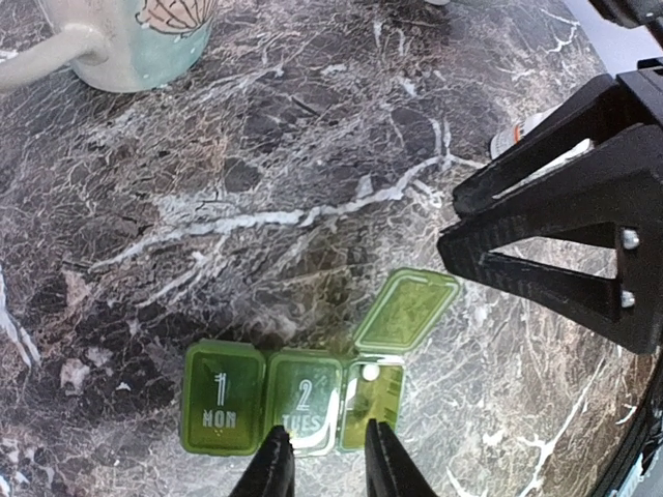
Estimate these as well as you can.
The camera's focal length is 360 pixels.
Find the distance between the spot at (175, 128) and the camera. Measure in inches.
5.6 in

Measure how far the spot at (437, 134) and the spot at (372, 218) are from each other. Measure in inches.
2.8 in

Estimate the distance between the camera and the spot at (616, 352). Measure in inches.
9.4 in

